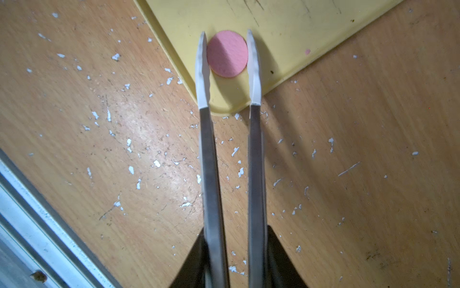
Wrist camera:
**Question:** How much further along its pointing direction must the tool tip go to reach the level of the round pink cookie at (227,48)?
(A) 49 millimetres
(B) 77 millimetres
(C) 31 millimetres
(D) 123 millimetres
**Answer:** (D) 123 millimetres

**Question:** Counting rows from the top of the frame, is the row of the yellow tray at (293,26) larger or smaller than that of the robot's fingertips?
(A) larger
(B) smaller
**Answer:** (B) smaller

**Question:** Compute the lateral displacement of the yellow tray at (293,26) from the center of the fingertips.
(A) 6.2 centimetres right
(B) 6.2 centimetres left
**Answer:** (A) 6.2 centimetres right

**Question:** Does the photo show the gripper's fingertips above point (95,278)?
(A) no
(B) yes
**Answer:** (B) yes

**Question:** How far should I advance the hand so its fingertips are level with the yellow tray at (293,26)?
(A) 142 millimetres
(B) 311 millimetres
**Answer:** (A) 142 millimetres

